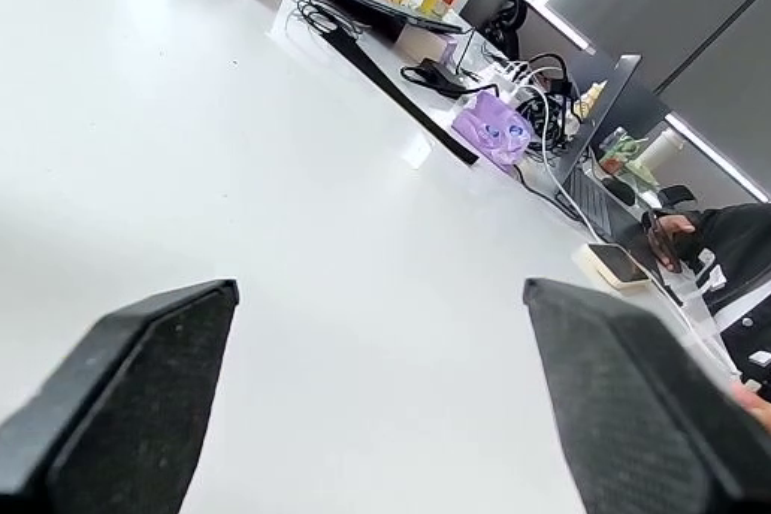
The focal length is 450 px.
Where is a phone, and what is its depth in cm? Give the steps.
Position in the image: (610, 260)
Edges: (597, 244), (634, 286)
Size in the image = sqrt((634 - 597)^2 + (286 - 244)^2) = 56 px
True size ≈ 7.8 cm
Distance = focal length * true size / size in the image = 450 * 7.8 / 56 = 62.7 cm
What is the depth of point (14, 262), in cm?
18.2
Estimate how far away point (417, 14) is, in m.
0.80
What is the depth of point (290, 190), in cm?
33.0
